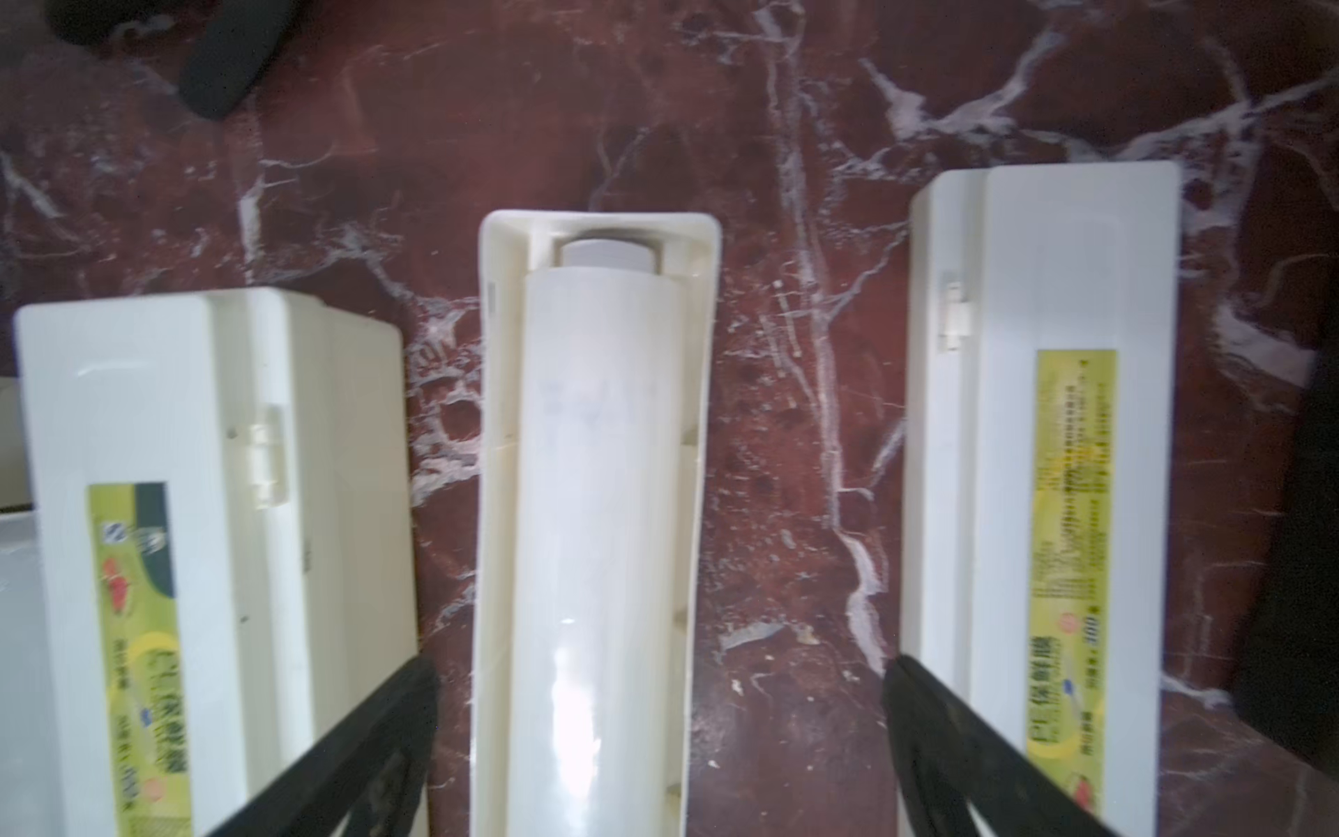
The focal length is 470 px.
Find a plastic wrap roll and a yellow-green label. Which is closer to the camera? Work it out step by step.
Plastic wrap roll: at (602, 373), depth ≈ 16.9 cm
Yellow-green label: at (1076, 376), depth ≈ 19.4 cm
Compare the depths: 16.9 < 19.4
Answer: plastic wrap roll
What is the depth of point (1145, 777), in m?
0.20
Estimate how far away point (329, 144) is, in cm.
25.1
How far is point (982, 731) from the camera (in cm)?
7.2
